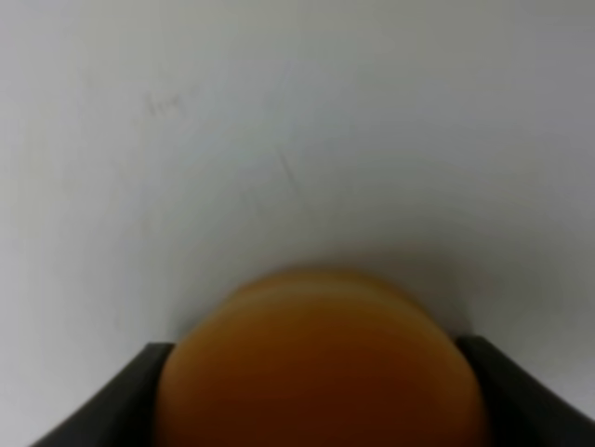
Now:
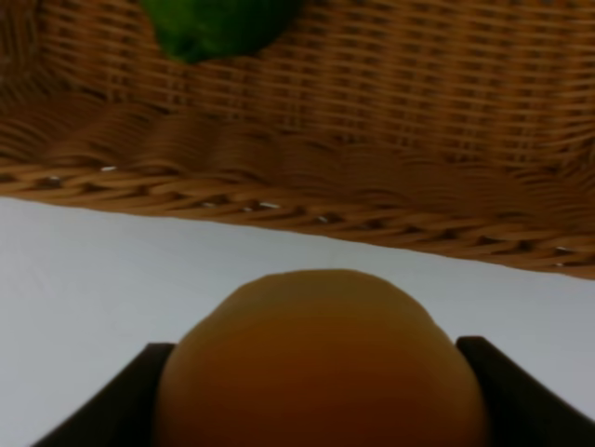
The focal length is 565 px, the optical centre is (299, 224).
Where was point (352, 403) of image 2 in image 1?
moved
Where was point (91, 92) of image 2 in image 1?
out of view
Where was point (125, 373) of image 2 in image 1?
on the gripper
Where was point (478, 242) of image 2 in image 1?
out of view
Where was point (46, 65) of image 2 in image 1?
out of view
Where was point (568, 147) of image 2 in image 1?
out of view
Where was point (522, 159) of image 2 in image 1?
out of view
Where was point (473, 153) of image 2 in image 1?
out of view
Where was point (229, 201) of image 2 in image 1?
out of view
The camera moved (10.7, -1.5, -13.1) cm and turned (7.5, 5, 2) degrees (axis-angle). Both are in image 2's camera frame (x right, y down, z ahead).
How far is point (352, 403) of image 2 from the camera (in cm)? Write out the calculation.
Same point in image 1: it moved, so can't triangulate
Depth ≈ 8.3 cm
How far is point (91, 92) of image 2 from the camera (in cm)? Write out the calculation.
Same point in image 1: out of view, so can't triangulate
Depth ≈ 23.7 cm
